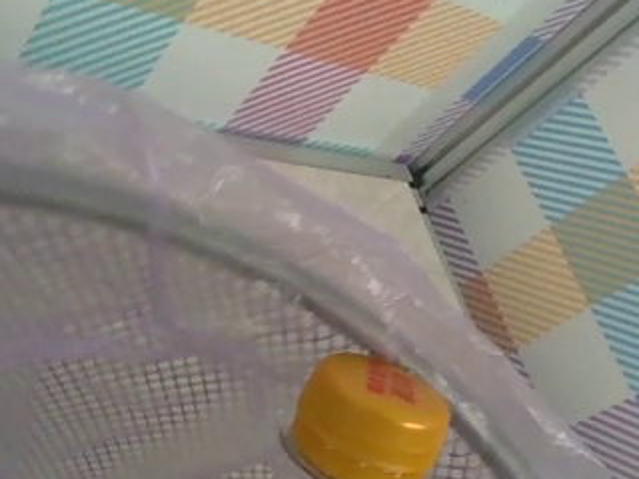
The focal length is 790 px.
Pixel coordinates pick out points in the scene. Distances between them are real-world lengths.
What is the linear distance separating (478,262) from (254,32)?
34.2 cm

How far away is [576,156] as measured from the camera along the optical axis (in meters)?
0.714

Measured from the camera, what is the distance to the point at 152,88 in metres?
0.587

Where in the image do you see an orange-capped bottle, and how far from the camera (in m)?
(370, 424), 0.143 m

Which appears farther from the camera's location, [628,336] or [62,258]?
[628,336]

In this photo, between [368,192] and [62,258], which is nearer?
[62,258]

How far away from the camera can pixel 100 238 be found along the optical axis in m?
0.143

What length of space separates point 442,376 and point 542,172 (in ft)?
2.012

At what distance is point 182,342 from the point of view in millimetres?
167

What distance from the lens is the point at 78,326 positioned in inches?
6.36

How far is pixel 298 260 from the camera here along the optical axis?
15.4 centimetres

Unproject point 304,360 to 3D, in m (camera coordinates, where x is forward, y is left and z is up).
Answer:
(0.166, 0.003, -0.026)

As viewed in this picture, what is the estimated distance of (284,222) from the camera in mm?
153

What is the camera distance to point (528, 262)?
745mm

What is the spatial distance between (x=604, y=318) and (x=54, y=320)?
0.612 m

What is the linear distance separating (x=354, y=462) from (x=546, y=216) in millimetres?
630

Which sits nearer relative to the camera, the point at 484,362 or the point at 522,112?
the point at 484,362

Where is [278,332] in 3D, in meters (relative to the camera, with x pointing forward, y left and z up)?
(0.163, 0.008, -0.019)
